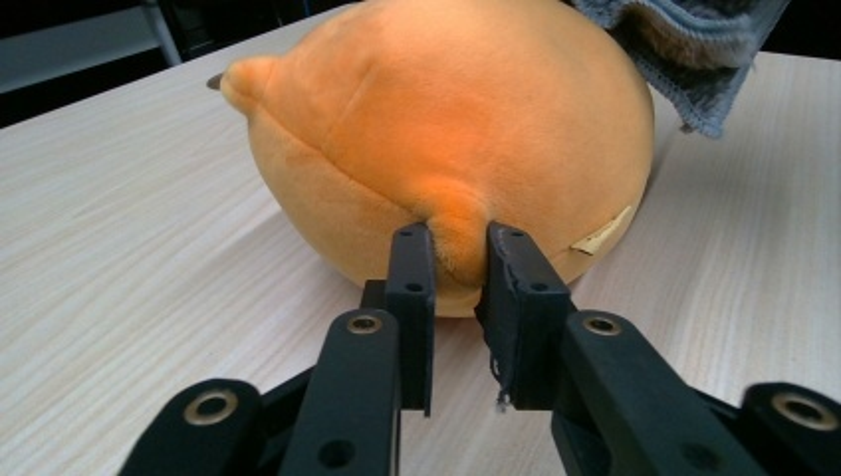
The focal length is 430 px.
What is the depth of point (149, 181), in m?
0.252
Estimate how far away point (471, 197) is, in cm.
9.8
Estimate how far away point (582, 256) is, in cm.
12.5
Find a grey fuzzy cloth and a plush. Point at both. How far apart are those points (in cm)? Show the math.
Grey fuzzy cloth: pixel (691, 42), depth ~ 15.8 cm
Plush: pixel (451, 114), depth ~ 9.9 cm
Gap in the image plane ~ 10.3 cm
Depth gap = 15.8 - 9.9 = 5.9 cm
Total distance = sqrt(gap in the image plane**2 + depth gap**2) = sqrt(10.3**2 + 5.9**2) = 11.9 cm
